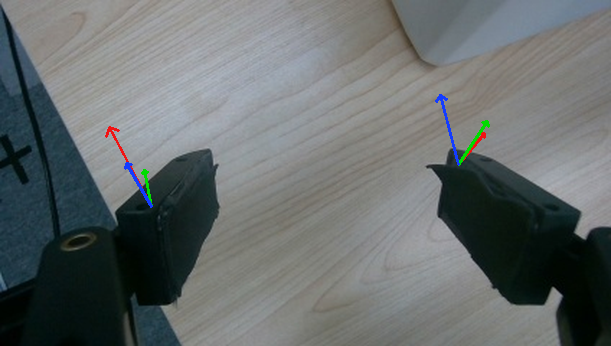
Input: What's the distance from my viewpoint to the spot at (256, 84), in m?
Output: Its depth is about 0.188 metres.
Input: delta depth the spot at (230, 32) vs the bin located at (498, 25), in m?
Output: Approximately 0.049 metres.
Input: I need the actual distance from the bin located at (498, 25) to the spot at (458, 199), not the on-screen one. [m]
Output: Straight line: 0.099 metres.
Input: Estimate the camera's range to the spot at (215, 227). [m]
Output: The spot at (215, 227) sits about 0.178 metres away.
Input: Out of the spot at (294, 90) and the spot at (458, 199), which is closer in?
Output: The spot at (458, 199) is closest.
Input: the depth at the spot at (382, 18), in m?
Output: Roughly 0.193 metres.
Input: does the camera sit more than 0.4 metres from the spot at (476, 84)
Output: no
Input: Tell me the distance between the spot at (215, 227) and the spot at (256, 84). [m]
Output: About 0.087 metres.
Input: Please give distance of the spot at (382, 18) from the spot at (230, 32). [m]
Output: Looks like 0.094 metres.
